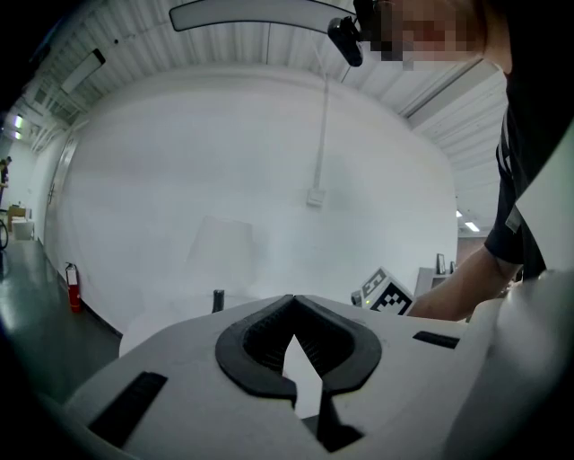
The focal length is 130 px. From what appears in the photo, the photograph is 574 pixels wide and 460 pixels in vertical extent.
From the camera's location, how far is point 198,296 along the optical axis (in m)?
0.597

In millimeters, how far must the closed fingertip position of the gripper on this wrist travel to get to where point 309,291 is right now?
663

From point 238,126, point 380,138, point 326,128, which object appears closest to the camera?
point 238,126

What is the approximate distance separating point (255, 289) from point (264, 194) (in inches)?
19.60

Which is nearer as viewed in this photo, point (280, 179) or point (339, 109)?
point (280, 179)

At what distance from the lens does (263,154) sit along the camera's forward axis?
702mm

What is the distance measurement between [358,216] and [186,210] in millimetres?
975

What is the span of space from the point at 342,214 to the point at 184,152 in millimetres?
1014

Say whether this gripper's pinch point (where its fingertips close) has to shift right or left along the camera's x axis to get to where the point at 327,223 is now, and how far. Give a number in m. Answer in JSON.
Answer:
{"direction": "right", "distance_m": 0.200}

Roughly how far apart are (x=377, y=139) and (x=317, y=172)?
2.153 ft

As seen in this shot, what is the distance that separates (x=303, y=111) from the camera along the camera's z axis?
76.3 centimetres

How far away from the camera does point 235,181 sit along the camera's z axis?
67.1 cm

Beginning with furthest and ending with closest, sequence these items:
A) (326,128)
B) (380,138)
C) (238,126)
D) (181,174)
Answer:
(380,138), (326,128), (238,126), (181,174)

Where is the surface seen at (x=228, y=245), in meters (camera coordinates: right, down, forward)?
(-0.153, 0.043, 0.317)

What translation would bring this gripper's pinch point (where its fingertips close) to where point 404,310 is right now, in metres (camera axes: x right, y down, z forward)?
(0.160, 0.067, 0.037)

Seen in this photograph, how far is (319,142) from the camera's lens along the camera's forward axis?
2.502 ft

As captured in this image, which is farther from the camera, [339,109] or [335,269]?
[339,109]

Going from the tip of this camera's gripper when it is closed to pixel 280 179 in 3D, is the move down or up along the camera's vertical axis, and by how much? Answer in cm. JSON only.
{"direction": "up", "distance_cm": 32.0}

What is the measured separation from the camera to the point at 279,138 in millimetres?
722

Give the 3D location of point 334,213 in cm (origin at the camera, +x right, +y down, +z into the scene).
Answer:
(24.8, -8.6, 74.7)

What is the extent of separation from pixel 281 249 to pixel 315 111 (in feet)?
3.155

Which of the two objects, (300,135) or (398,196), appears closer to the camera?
(300,135)

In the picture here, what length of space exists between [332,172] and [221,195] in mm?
640

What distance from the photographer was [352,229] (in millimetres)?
759

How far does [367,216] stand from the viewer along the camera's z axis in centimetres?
78.3

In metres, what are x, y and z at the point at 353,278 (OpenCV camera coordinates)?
(0.379, 0.296, 0.744)

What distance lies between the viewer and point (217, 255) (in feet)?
0.978
